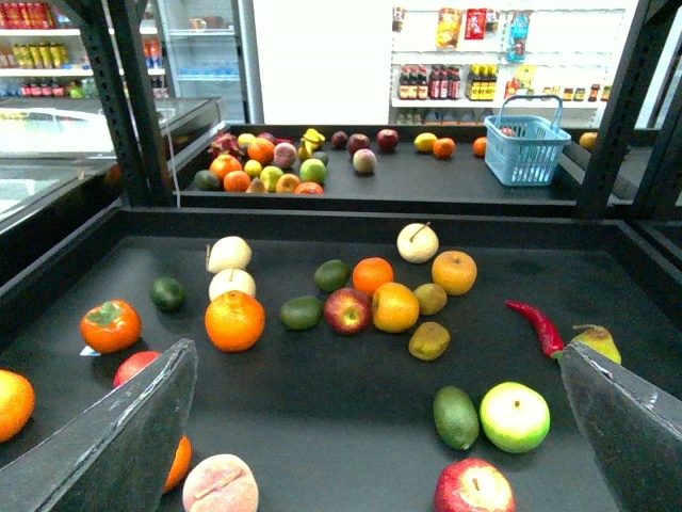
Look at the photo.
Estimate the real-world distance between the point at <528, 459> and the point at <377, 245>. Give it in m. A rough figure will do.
Somewhere around 0.58 metres.
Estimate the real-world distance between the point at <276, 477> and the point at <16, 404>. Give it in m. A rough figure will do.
Somewhere around 0.35 metres.
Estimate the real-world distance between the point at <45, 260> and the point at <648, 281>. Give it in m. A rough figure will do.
Somewhere around 1.19 metres.
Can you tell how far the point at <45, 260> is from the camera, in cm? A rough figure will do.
The camera is 82 centimetres from the point at <45, 260>.
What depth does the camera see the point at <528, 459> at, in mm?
About 530 millimetres.
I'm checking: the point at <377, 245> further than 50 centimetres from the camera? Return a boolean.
True
